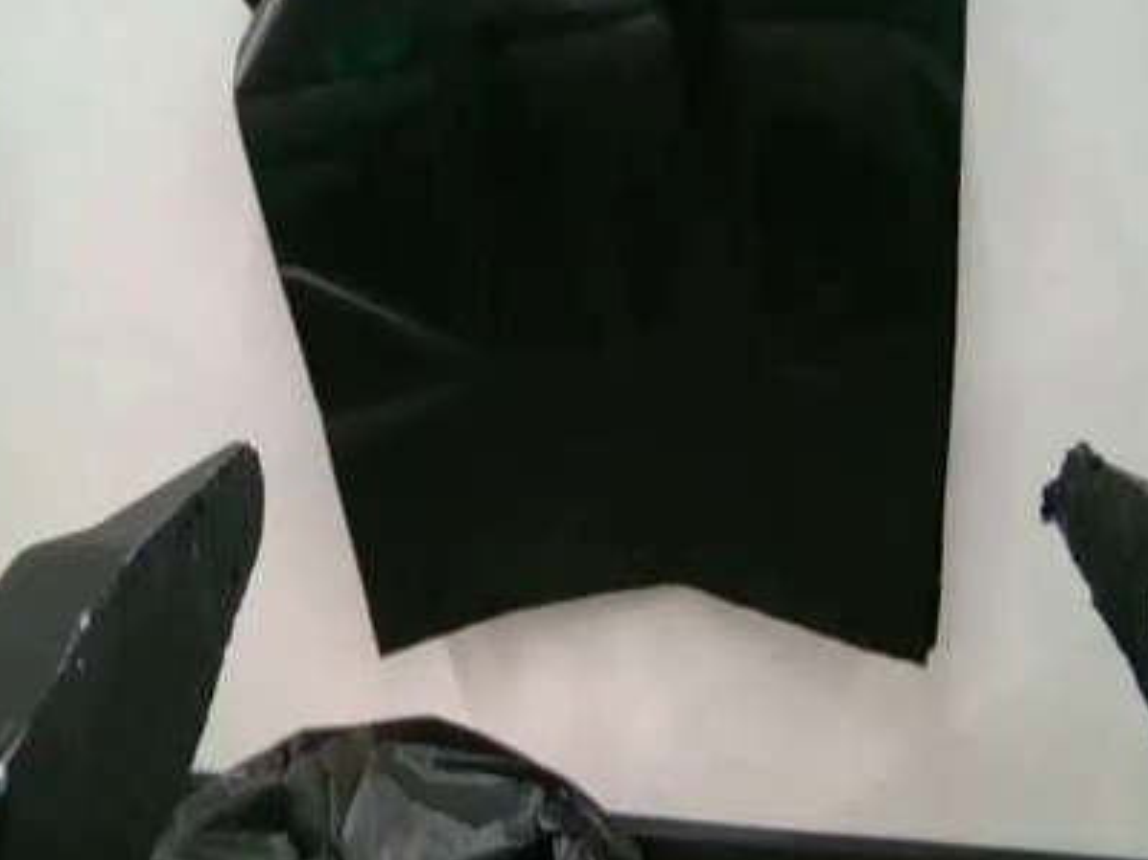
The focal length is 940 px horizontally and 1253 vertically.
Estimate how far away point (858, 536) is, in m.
0.442
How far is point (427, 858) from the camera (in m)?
0.370
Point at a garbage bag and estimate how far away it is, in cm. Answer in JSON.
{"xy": [605, 50], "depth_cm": 38.8}
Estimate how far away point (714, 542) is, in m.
0.479
